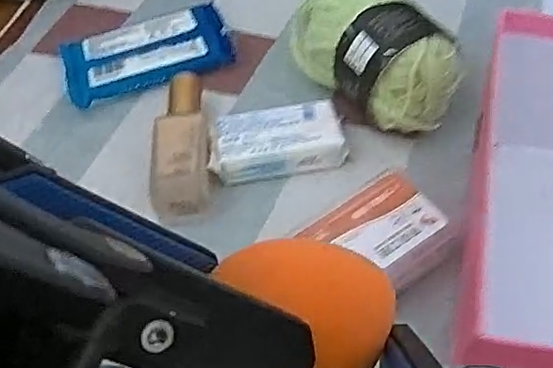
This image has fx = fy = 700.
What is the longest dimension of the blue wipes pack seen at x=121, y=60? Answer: Probably 13.1 centimeters.
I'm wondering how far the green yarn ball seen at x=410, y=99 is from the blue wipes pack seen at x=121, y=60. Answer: Roughly 22.4 centimeters in a straight line.
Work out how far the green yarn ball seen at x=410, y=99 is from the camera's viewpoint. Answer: Approximately 43.2 centimeters.
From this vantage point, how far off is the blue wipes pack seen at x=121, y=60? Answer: Depth: 51.8 centimeters.
